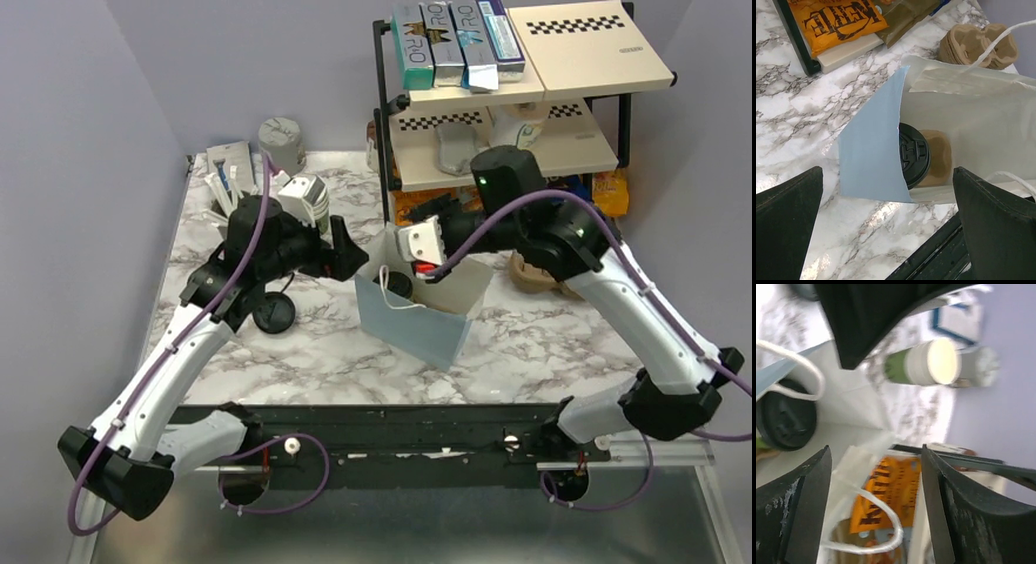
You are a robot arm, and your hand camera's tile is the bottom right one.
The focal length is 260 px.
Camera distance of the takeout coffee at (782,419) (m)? 0.292 m
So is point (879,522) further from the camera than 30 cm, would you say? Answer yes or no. Yes
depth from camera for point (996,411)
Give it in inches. 27.8 in
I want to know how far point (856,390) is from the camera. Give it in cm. 26.8 cm
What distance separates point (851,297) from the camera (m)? 0.156 m
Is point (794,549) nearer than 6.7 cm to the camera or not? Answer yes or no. No
